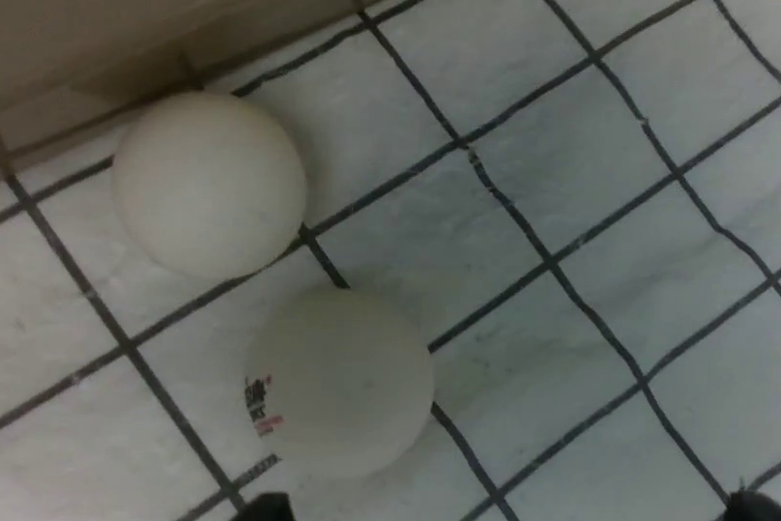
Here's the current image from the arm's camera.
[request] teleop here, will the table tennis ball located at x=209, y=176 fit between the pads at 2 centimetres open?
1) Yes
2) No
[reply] 2) No
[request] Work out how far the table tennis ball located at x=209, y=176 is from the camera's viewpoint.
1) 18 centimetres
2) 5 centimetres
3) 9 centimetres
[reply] 1) 18 centimetres
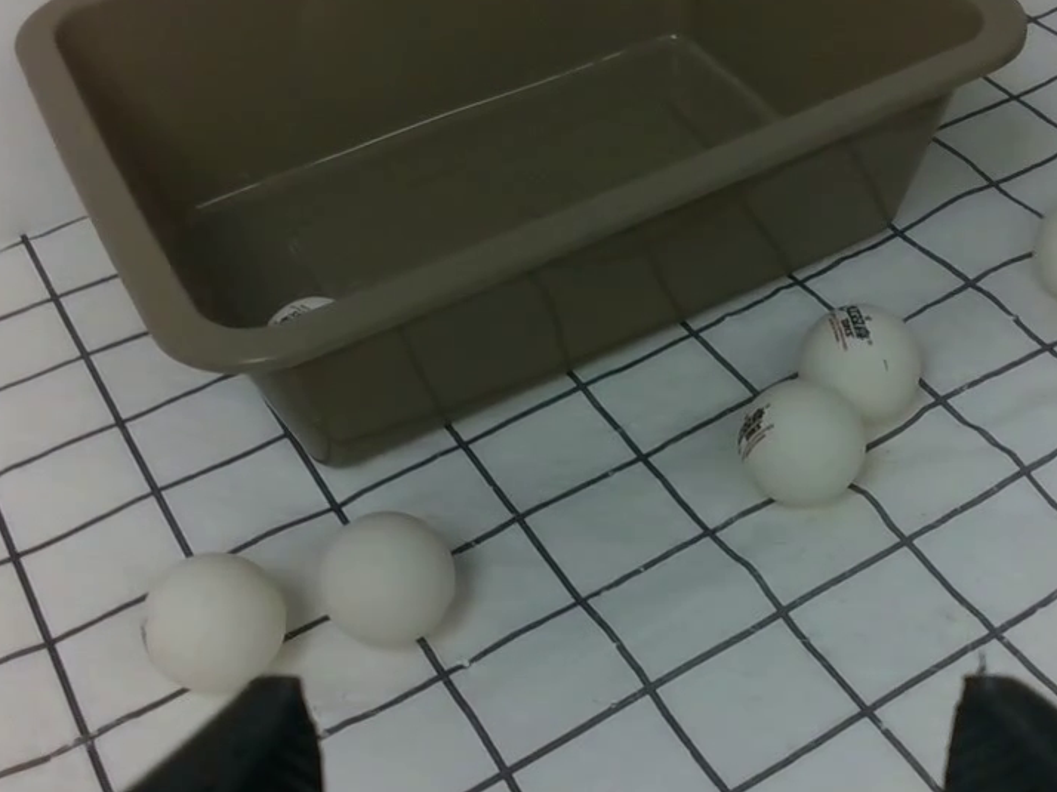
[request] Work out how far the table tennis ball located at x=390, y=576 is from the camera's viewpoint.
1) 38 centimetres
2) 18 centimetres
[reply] 1) 38 centimetres
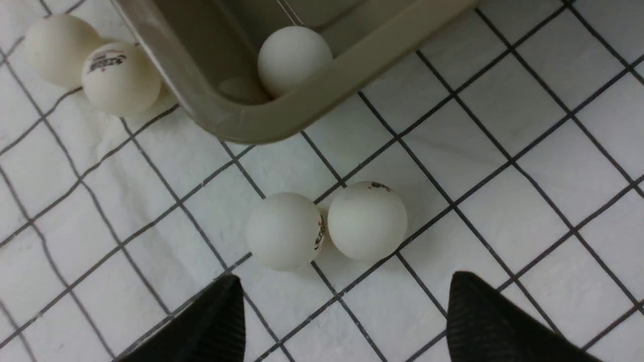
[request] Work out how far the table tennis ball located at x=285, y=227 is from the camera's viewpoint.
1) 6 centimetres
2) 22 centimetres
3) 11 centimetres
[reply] 2) 22 centimetres
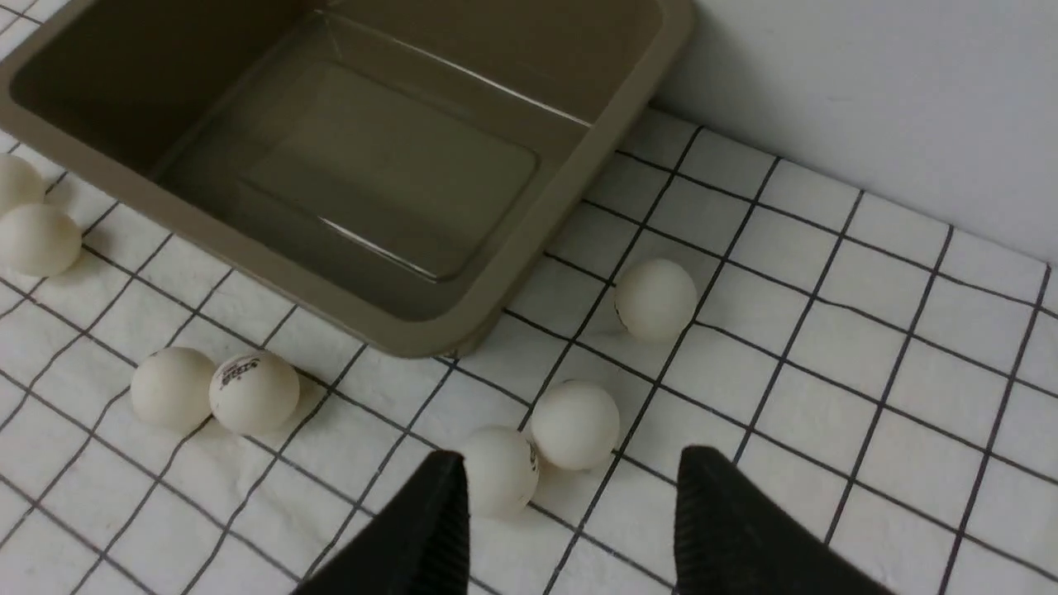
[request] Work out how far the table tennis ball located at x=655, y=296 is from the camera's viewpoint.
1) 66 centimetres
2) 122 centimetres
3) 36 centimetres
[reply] 3) 36 centimetres
